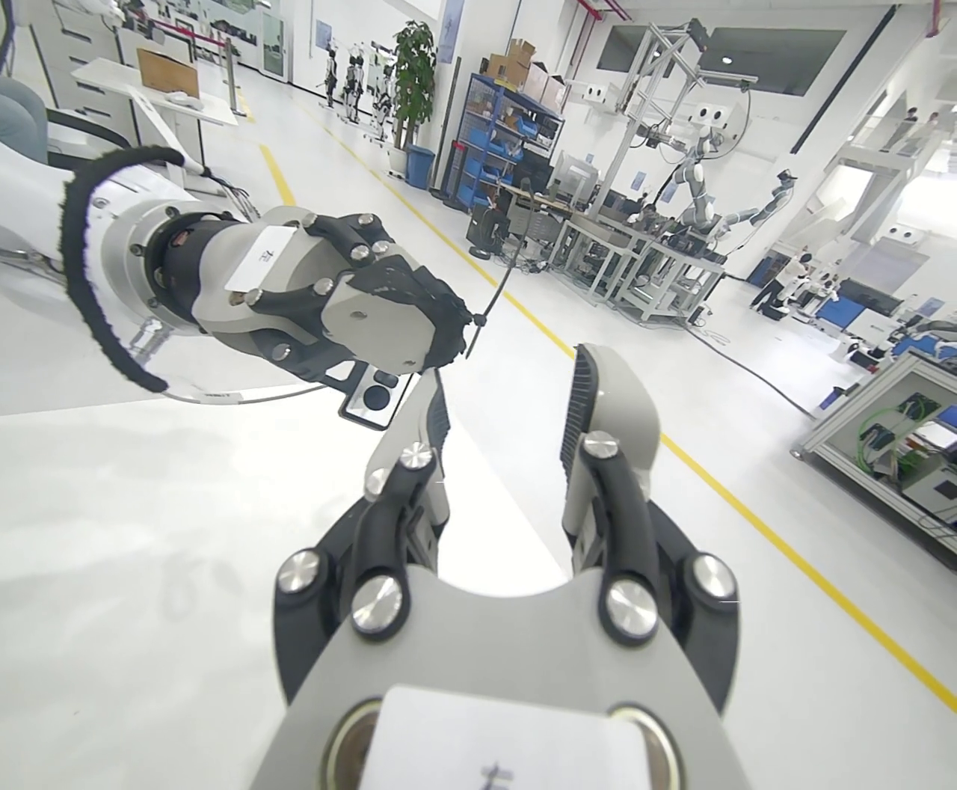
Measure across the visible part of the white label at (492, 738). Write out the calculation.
Real span ≈ 3.5 cm
Edges: (373, 738), (642, 738)
Apparent span = 642 - 373 = 269 px
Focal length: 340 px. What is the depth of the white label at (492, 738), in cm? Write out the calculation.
Distance = focal length * real span / apparent span = 340 * 3.5 / 269 = 4.4 cm
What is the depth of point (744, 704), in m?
1.023
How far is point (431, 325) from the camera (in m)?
0.136
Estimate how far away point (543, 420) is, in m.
1.824
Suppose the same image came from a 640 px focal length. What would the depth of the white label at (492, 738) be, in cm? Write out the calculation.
Distance = focal length * real span / apparent span = 640 * 3.5 / 269 = 8.3 cm
